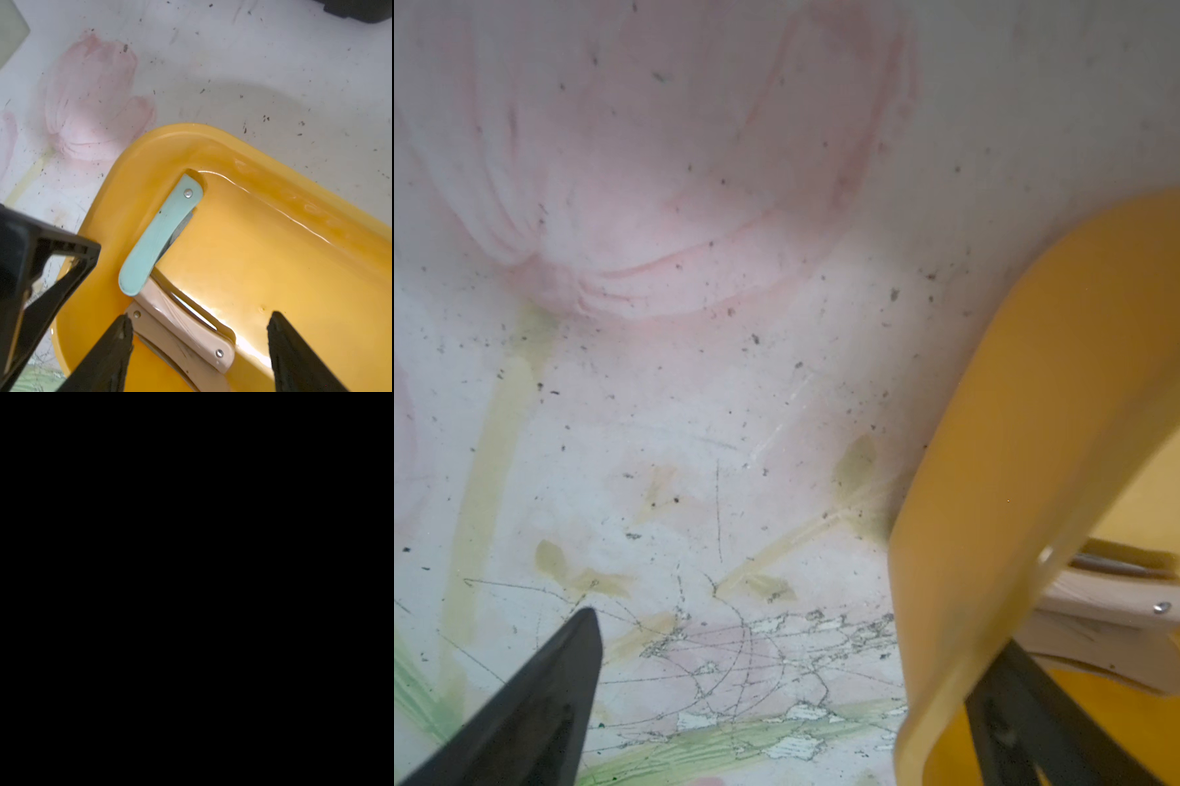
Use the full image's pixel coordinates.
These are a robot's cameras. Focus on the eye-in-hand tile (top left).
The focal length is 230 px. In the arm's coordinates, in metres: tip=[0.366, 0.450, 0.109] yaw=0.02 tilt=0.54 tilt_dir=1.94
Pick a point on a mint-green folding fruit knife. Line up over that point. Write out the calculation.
Mint-green folding fruit knife: pixel (156, 236)
Where the gripper would land: (220, 272)
Offset right in the image ≈ -0.047 m
Offset up in the image ≈ 0.026 m
Image right, in the arm's axes = (cos(yaw), sin(yaw)) = (cos(0.02), sin(0.02)) = (1.000, 0.020)
Image up, in the arm's axes = (-sin(yaw), cos(yaw)) = (-0.020, 1.000)
Move = offset right · image right + offset up · image up = -0.047 · (1.000, 0.020) + 0.026 · (-0.020, 1.000) = (-0.048, 0.025) m
Goal = tip + move = (0.366, 0.450) + (-0.048, 0.025) = (0.318, 0.475) m
Distance to move = √((-0.048)² + 0.025²) = 0.054 m
Lined up to begin with (within 0.02 m)? 0.054 ≥ 0.02, so no
